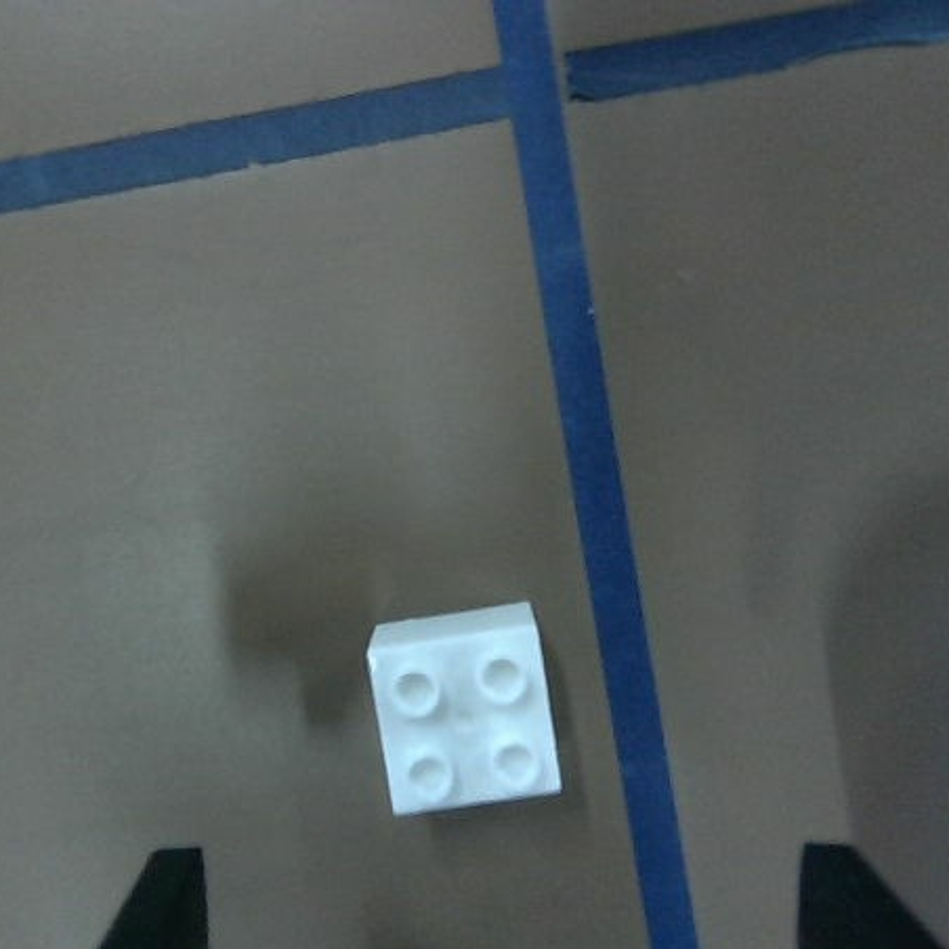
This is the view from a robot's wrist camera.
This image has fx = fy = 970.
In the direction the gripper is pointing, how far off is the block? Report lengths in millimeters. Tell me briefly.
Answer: Approximately 22 mm.
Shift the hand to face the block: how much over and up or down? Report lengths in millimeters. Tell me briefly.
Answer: About 8 mm to the left and 23 mm up.
